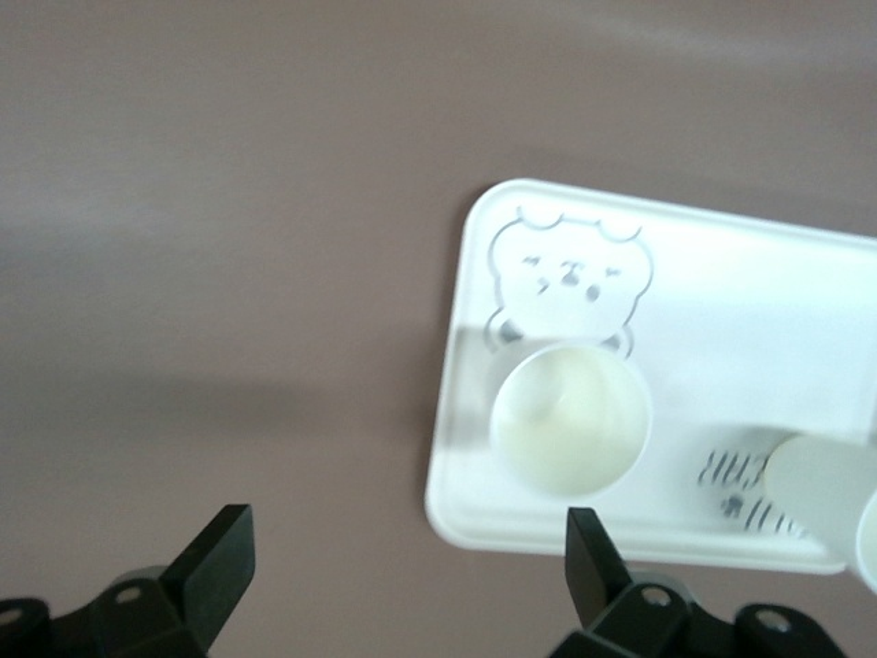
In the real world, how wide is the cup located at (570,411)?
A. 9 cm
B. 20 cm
A. 9 cm
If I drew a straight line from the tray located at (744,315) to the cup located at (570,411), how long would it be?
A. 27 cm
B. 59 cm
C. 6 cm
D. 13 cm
D. 13 cm
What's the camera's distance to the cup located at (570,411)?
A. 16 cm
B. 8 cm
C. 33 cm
C. 33 cm
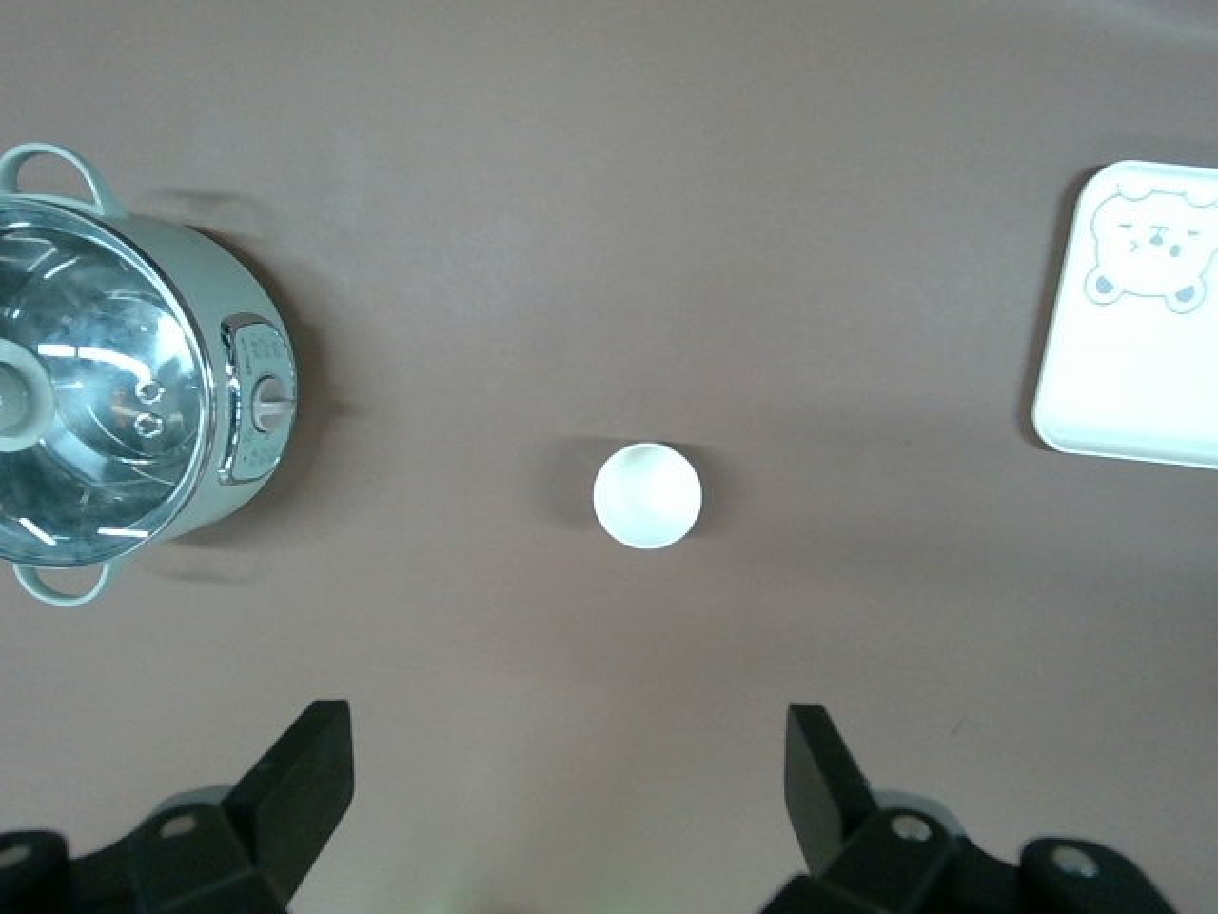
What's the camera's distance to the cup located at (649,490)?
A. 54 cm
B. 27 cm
A. 54 cm
